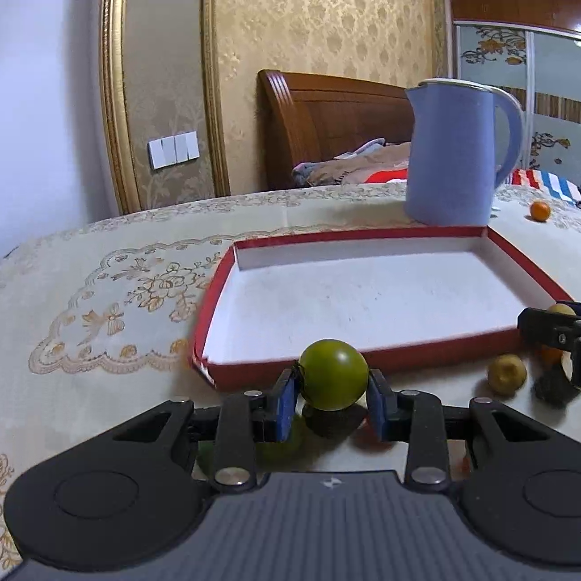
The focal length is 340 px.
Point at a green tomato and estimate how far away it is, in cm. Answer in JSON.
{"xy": [335, 372], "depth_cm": 13.9}
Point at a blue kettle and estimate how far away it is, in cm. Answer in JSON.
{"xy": [452, 178], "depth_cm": 45.6}
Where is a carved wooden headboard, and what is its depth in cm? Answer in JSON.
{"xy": [317, 118], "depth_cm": 129.4}
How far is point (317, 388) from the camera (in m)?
0.140
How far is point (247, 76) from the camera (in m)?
1.043
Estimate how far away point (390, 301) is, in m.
0.318
